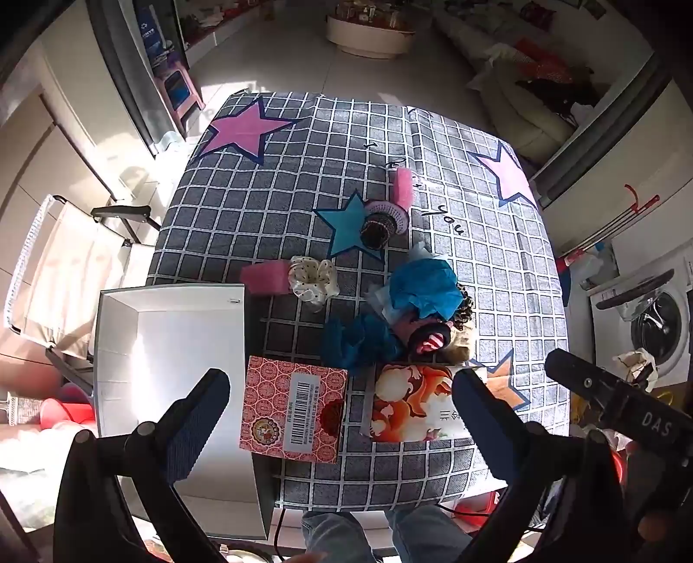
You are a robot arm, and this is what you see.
Question: depth from camera for point (532,392)
Answer: 304 millimeters.

Question: What is the direct line distance between point (462,332) and point (493,138)?
Answer: 565 millimeters.

Question: Tell me: point (504,231) or point (238,341), which is nearer the camera?
Answer: Point (238,341).

Question: What is the distance between point (238,341) and point (518,221), measured point to point?
Answer: 523 millimeters.

